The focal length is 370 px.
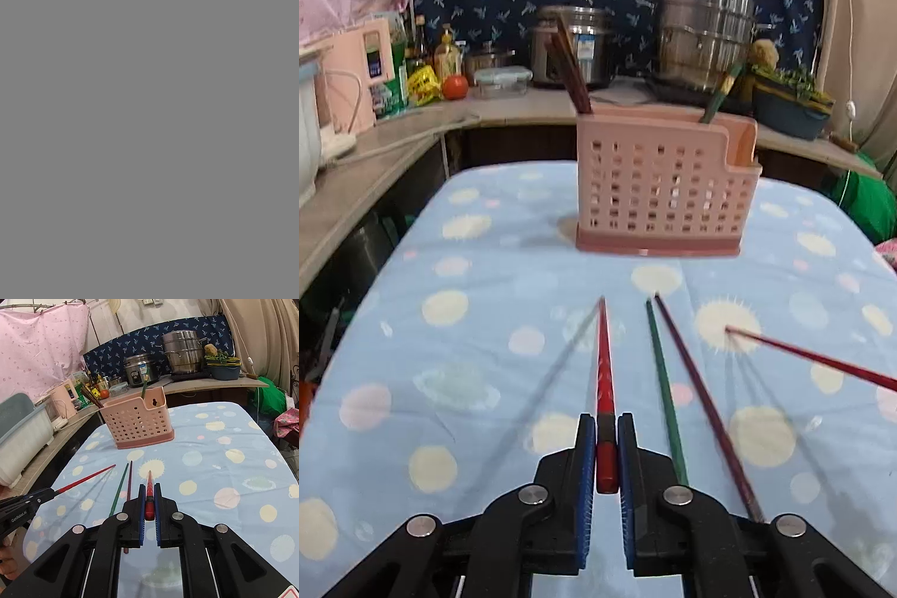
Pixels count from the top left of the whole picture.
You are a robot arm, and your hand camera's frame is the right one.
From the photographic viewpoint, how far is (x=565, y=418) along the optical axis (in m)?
0.242

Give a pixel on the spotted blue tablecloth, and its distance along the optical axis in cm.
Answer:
[486,359], 27.5 cm

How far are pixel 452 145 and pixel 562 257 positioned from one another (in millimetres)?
621

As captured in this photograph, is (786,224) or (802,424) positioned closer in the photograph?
(802,424)

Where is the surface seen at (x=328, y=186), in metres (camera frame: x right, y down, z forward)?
(-0.371, -0.164, 0.389)

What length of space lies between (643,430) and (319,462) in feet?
0.806

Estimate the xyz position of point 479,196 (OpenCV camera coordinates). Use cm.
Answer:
(-16.5, -14.4, 48.1)

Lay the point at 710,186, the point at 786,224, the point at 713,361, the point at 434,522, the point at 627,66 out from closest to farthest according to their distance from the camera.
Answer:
the point at 434,522, the point at 713,361, the point at 710,186, the point at 786,224, the point at 627,66

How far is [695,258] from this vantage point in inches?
15.08

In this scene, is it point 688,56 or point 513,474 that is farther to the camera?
point 688,56

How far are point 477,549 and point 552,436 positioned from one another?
18.3 cm

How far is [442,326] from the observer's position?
0.983 feet

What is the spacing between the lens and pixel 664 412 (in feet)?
0.807

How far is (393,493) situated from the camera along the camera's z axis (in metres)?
0.188

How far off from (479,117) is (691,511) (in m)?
0.776

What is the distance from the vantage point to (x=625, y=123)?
292 millimetres

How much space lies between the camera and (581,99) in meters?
0.285

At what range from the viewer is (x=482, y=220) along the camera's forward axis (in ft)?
1.422
